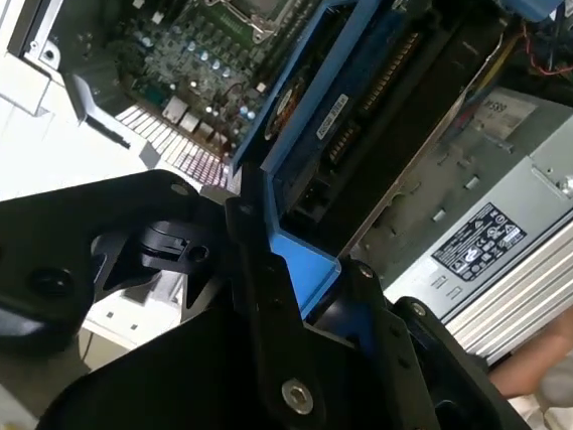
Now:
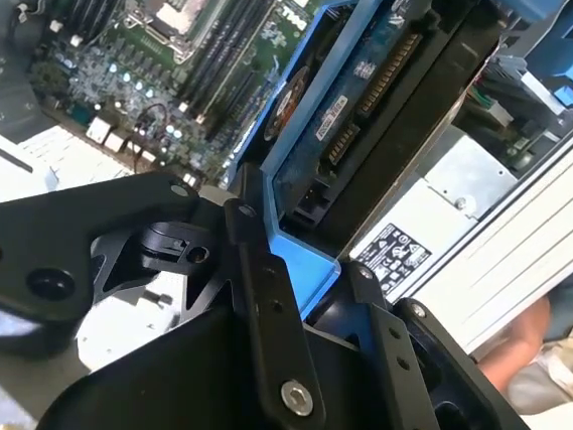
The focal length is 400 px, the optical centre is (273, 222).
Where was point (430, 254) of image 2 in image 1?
[525, 235]
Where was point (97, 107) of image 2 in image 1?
[172, 87]
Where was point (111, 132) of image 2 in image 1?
[187, 112]
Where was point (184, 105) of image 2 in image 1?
[262, 85]
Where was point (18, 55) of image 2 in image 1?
[100, 32]
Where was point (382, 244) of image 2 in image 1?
[478, 224]
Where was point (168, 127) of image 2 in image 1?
[242, 108]
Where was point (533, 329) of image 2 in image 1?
[568, 324]
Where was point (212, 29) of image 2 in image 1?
[294, 8]
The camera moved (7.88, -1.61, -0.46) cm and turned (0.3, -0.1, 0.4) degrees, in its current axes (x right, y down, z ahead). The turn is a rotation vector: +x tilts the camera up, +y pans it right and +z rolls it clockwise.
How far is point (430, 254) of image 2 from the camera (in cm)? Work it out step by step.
Match in image 1: (525, 235)
Lens distortion: small
With the camera's turn undone = (525, 235) rotated by (-0.3, 0.1, -0.4) degrees = (526, 235)
Parallax in x = 526 - 430 = 96 px
Pixels from centre = 526 - 273 = 253 px
Depth = (focal length * move right - pixels from centre * move ahead) / parallax = (400 * 7.88 - 253 * (-0.46)) / 96 = (3152 - (-116.38)) / 96 = 3268.38 / 96 = 34.0 cm
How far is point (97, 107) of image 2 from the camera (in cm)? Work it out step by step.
Match in image 1: (172, 87)
Lens distortion: small
With the camera's turn undone = (172, 87) rotated by (-0.3, 0.1, -0.4) degrees = (172, 90)
Parallax in x = 172 - 97 = 75 px
Pixels from centre = 172 - 273 = -101 px
Depth = (focal length * move right - pixels from centre * move ahead) / parallax = (400 * 7.88 - (-101) * (-0.46)) / 75 = (3152 - 46.46) / 75 = 3105.54 / 75 = 41.4 cm
